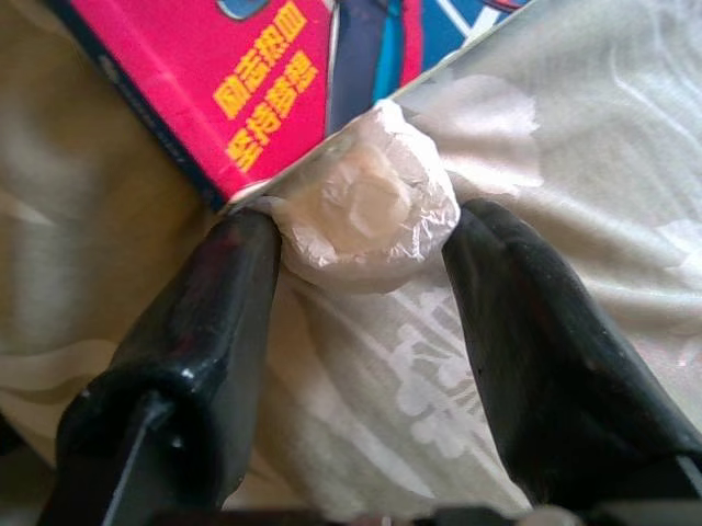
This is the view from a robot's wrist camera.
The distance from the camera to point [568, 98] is 118 mm.
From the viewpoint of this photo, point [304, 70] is 89 mm away.
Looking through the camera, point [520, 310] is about 66 mm away.
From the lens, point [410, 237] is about 89 mm away.
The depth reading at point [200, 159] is 79 mm.
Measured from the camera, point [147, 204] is 91 mm away.
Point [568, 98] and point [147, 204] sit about 111 mm from each other.
